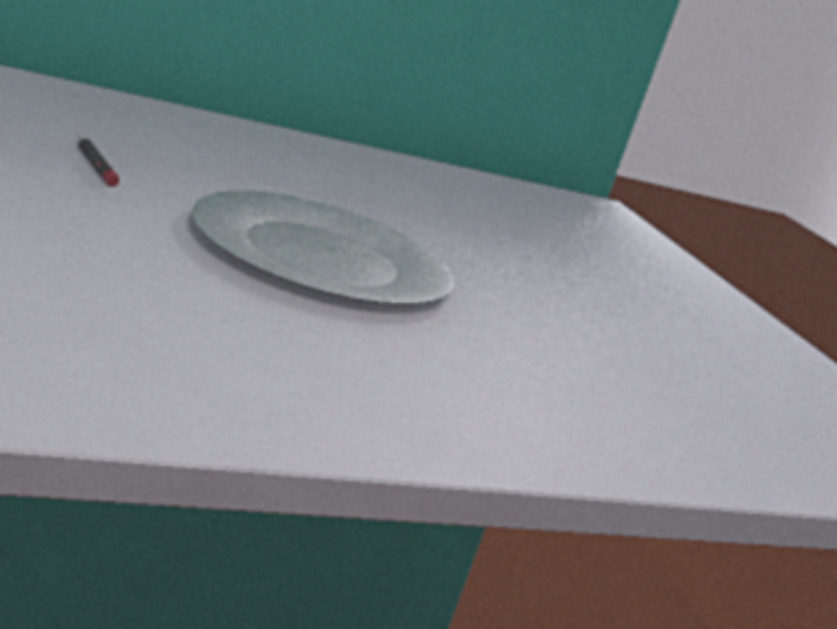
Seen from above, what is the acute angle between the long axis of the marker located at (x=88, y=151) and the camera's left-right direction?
60 deg

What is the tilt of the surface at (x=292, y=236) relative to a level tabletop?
0 deg

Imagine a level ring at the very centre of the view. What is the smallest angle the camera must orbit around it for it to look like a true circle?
70 deg

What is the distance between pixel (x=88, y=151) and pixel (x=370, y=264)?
30.0 cm

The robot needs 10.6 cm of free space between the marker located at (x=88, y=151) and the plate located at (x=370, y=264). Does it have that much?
no

